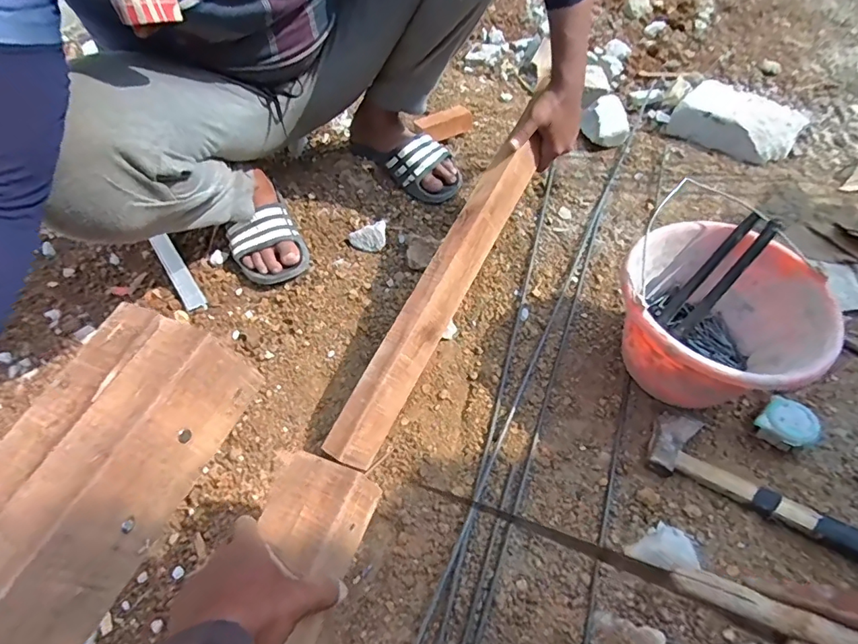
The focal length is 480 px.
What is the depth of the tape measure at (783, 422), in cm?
63.2
